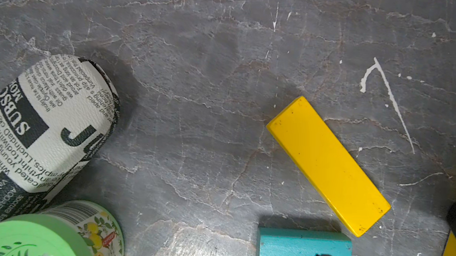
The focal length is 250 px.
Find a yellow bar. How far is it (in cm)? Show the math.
Location: (298, 128)
Opposite edges: (283, 110), (374, 223)
Size in pixels = √((374 - 283)² + (223 - 110)²) = 145 px
True size ≈ 9.2 cm
Distance = focal length · true size / size in pixels = 250 · 9.2 / 145 = 15.9 cm
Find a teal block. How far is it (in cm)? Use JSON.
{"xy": [288, 248], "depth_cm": 16.2}
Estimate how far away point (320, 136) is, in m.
0.165
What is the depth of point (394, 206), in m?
0.179
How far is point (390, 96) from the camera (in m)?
0.180
